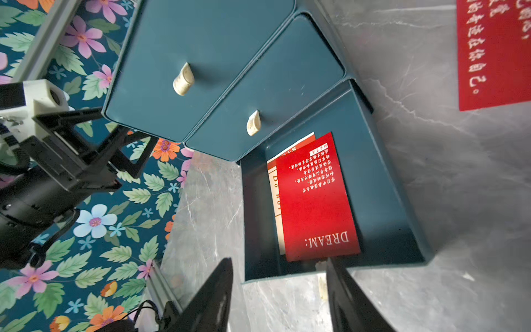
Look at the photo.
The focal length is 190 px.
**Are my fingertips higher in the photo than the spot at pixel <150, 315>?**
yes

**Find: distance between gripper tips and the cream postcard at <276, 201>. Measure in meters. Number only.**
0.197

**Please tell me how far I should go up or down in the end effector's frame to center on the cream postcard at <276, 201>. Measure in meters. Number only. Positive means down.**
0.092

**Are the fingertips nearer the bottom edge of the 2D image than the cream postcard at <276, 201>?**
yes

